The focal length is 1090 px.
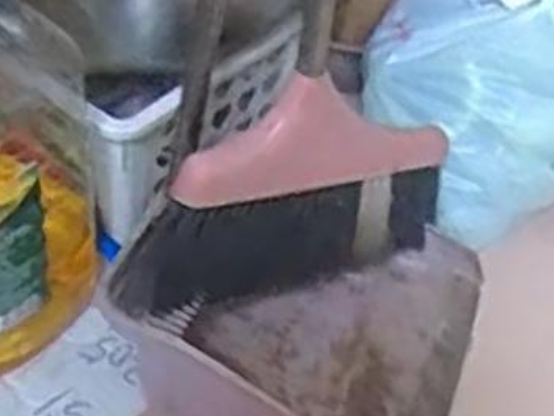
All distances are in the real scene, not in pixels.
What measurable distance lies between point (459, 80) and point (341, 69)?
15.9 centimetres

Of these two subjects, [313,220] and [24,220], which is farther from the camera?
[313,220]

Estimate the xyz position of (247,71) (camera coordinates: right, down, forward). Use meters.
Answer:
(-0.024, -0.112, 0.886)

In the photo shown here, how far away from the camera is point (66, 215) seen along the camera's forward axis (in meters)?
0.78

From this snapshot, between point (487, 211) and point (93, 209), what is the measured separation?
0.32 m

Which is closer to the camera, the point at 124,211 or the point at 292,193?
the point at 292,193

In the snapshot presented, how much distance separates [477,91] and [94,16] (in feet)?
1.00

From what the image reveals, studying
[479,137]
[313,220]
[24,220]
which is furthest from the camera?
[479,137]

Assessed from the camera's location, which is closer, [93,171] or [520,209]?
[93,171]

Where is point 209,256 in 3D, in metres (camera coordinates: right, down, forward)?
(-0.045, 0.033, 0.739)

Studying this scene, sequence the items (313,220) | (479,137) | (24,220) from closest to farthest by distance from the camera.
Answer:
(24,220), (313,220), (479,137)

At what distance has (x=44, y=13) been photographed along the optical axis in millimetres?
729

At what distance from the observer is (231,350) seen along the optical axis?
0.84 metres

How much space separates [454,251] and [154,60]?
0.29 m

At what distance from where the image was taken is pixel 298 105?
2.302ft

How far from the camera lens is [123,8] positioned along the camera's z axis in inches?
30.32

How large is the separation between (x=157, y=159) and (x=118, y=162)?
35mm

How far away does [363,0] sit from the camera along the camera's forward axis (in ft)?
3.43

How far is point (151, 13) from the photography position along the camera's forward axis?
2.593 ft

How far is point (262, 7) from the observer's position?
0.79 metres

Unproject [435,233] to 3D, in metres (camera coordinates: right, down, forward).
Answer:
(0.130, 0.020, 0.893)

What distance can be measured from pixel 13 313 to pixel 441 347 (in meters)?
0.32

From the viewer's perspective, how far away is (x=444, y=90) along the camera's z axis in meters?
0.87
